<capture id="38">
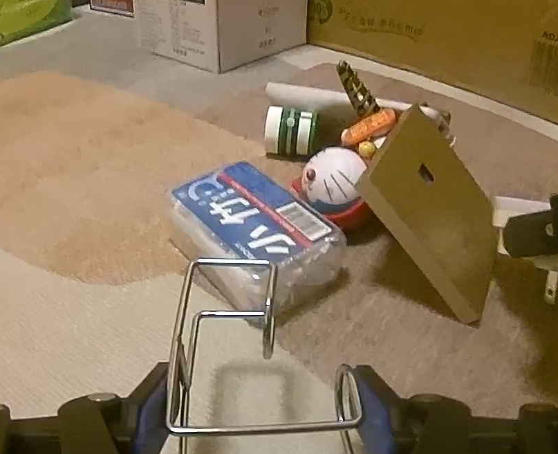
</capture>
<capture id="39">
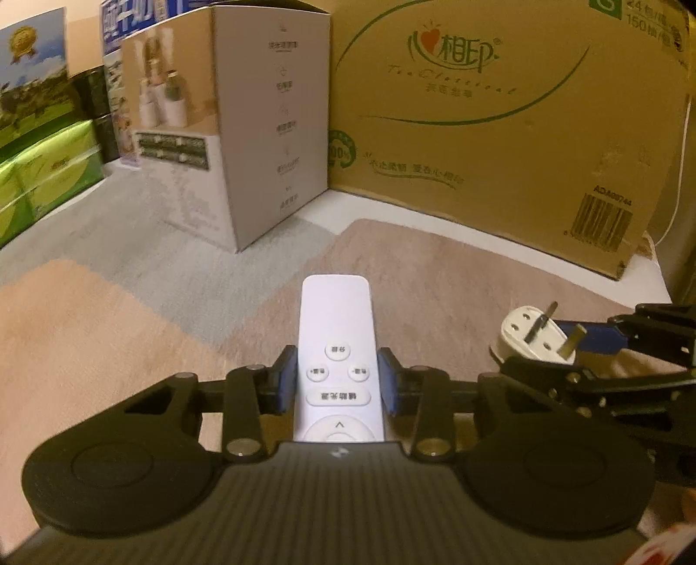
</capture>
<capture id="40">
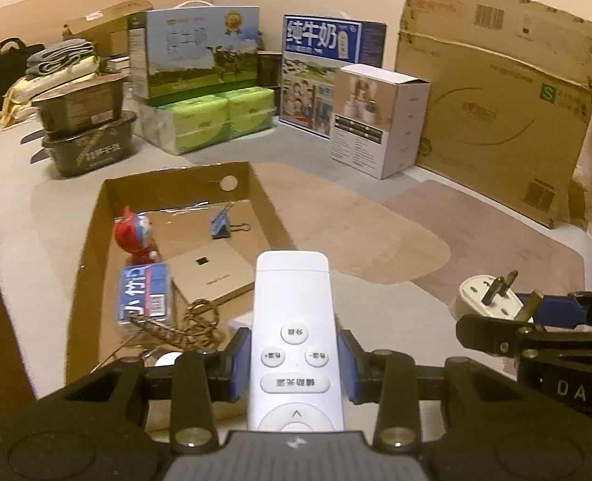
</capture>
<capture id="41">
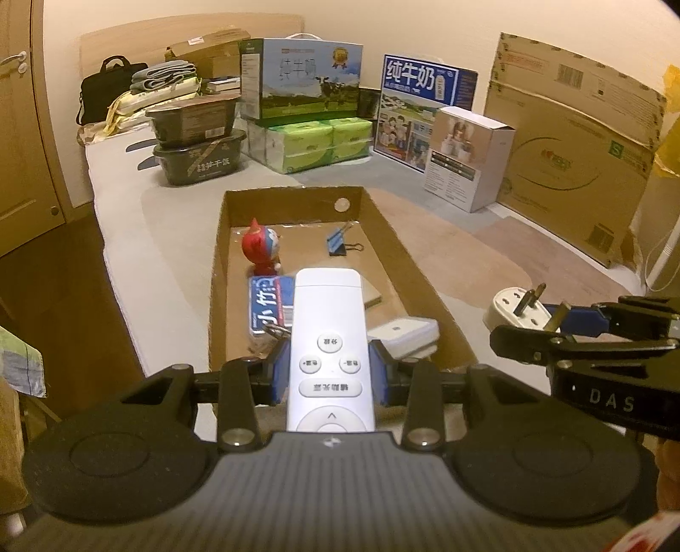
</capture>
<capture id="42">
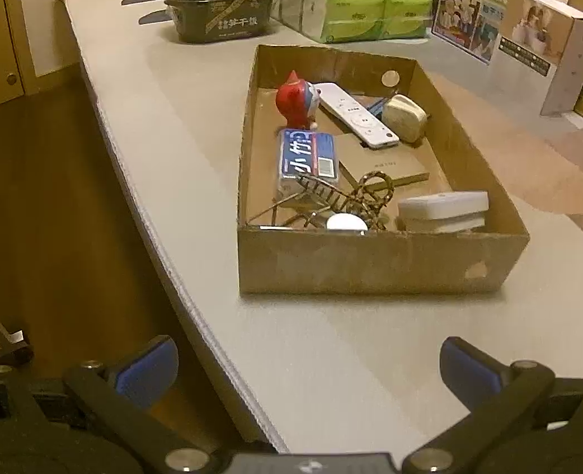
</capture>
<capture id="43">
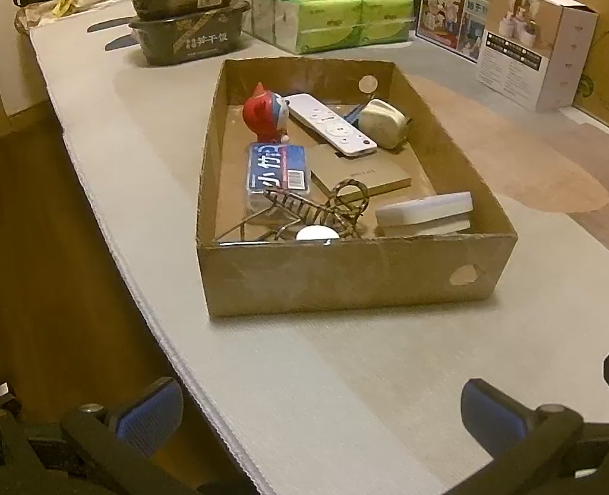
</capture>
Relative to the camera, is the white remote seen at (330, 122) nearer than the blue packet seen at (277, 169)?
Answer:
no
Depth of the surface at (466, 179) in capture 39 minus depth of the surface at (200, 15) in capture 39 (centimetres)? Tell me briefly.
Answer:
About 12.4 centimeters further away.
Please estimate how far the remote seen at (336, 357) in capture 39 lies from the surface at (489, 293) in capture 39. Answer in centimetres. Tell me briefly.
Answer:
Approximately 13.3 centimeters.
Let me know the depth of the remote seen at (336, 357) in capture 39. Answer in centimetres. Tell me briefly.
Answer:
14.2 centimeters, roughly.
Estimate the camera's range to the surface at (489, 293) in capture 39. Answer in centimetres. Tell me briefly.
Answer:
Depth: 21.5 centimeters.
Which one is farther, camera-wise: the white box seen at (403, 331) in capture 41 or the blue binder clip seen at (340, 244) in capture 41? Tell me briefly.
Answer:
The blue binder clip.
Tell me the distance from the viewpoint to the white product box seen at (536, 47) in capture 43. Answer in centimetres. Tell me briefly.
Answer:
Somewhere near 54.7 centimeters.
